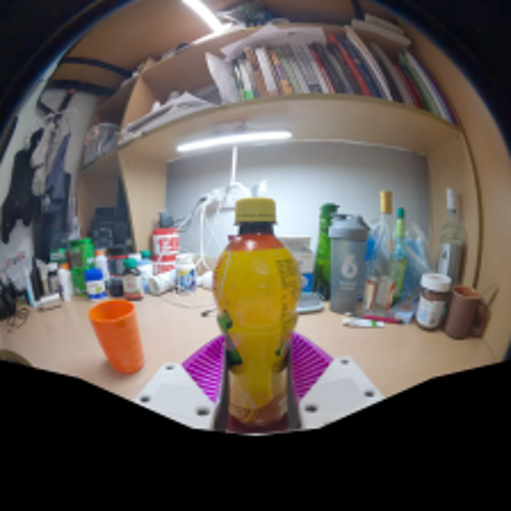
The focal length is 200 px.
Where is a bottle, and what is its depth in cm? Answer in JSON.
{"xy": [256, 279], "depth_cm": 9.4}
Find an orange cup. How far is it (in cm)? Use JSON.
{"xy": [115, 322], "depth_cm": 18.3}
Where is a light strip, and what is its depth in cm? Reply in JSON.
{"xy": [256, 135], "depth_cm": 42.0}
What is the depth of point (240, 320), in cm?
9.9
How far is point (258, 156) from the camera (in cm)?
69.8
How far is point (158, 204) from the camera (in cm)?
69.5
